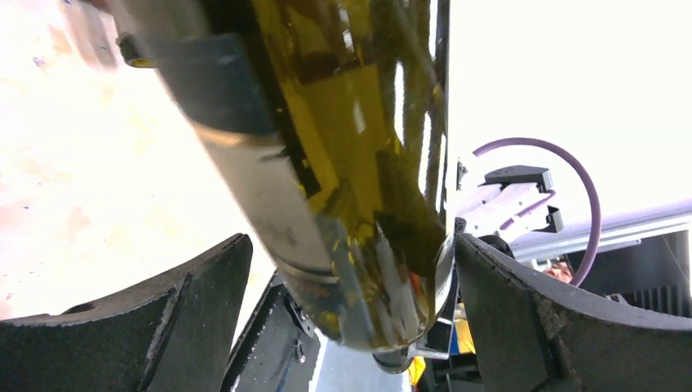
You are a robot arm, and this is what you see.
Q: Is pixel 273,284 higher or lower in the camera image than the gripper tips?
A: lower
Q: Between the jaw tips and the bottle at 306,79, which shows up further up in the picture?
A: the bottle at 306,79
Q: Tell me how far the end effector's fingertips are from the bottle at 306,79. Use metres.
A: 0.091 metres
